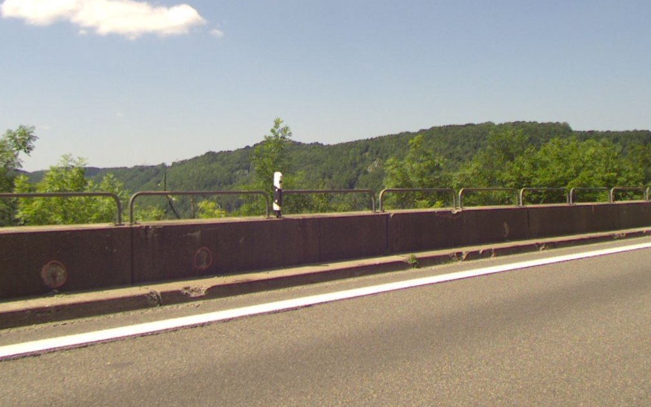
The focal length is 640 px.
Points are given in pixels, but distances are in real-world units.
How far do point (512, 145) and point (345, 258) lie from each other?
73.9 feet

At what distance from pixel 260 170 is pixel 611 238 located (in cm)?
871

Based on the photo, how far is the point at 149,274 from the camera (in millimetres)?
8005

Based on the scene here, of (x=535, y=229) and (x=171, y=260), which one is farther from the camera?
(x=535, y=229)

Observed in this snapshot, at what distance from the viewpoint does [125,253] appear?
7722mm

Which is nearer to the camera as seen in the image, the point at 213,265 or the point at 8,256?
the point at 8,256

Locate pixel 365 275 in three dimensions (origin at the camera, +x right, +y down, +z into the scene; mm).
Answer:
(570, 1033, 9739)

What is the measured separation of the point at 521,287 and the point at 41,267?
6.23m

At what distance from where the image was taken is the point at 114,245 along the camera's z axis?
7.62 meters

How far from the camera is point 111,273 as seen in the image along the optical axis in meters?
7.59

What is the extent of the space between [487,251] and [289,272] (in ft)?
16.6

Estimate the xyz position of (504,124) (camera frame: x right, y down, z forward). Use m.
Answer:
(8.42, -3.64, 31.35)

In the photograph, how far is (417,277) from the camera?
9667 millimetres

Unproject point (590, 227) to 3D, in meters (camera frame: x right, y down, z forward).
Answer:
(6.68, 0.57, 17.04)

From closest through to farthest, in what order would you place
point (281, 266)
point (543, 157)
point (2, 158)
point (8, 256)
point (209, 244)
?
point (8, 256) → point (209, 244) → point (281, 266) → point (2, 158) → point (543, 157)

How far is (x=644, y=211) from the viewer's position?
64.1 ft

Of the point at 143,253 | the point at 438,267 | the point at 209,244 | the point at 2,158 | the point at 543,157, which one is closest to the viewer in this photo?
the point at 143,253

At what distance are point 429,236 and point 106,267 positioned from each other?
654cm

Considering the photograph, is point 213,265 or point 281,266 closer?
point 213,265

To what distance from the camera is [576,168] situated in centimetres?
2858

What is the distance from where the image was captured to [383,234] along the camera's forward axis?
11.3m

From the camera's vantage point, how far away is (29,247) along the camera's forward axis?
6.88 metres

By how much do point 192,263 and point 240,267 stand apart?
82 centimetres
